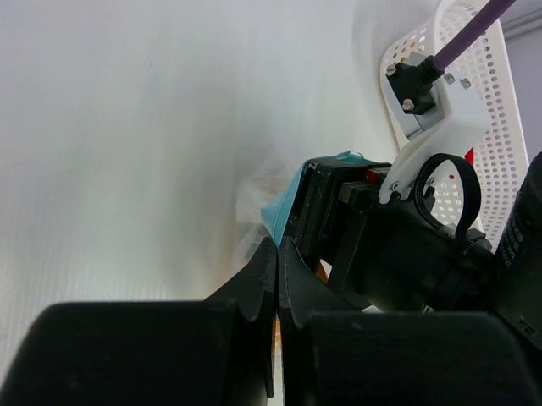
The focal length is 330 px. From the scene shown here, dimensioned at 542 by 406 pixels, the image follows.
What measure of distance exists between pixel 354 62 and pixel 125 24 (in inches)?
10.18

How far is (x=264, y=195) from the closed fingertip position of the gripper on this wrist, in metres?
0.148

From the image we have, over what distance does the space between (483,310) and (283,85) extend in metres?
0.250

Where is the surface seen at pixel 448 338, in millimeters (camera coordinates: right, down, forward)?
(17, 13, 32)

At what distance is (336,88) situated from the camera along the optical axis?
364 mm

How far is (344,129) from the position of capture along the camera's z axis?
37.0cm

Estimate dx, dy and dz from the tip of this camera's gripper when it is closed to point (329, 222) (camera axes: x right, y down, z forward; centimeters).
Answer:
(2.8, -0.9, 2.4)

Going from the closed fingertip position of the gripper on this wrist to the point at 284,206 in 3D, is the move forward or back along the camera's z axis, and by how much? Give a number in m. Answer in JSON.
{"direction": "forward", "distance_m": 0.032}

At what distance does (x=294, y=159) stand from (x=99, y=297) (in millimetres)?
200

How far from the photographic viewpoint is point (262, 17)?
30.3cm

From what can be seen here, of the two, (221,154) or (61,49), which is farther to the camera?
(221,154)

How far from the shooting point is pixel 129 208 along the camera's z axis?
0.223 metres

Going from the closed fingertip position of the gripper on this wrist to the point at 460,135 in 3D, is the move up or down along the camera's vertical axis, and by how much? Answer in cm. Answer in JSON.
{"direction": "up", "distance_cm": 5.2}

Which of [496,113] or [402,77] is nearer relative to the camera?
[402,77]

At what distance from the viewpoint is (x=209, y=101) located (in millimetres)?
265

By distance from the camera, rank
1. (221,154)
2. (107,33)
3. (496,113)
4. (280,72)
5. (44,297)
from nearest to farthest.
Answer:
(44,297)
(107,33)
(221,154)
(280,72)
(496,113)

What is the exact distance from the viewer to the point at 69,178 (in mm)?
202

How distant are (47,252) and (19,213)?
27mm

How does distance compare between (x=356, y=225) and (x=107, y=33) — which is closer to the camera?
(x=356, y=225)

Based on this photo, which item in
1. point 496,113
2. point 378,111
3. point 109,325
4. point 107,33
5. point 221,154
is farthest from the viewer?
point 496,113

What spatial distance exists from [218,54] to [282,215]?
16.6cm

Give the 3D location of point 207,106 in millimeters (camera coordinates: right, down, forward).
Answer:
(-54, -77, 263)

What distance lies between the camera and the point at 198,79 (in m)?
0.259

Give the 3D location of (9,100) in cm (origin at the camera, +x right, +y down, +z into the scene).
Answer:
(-15.0, -5.8, 18.5)

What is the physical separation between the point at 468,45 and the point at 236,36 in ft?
0.665

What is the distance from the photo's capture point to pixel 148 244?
0.756ft

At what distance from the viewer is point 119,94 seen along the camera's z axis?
0.222m
